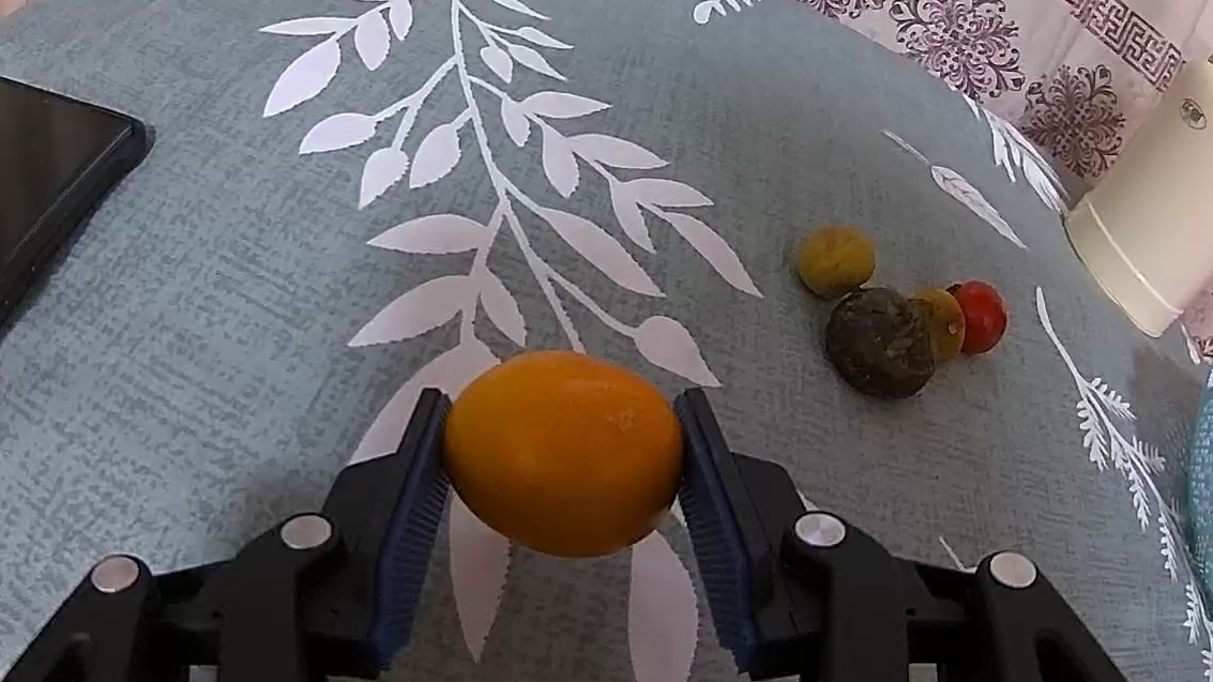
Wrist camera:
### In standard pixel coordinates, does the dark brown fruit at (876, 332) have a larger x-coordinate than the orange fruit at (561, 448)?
yes

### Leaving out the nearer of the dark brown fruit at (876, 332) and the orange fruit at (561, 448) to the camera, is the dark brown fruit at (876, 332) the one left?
yes

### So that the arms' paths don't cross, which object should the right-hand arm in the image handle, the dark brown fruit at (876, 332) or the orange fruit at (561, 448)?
the dark brown fruit

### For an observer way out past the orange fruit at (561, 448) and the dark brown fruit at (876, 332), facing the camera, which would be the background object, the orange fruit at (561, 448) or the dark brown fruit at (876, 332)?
the orange fruit

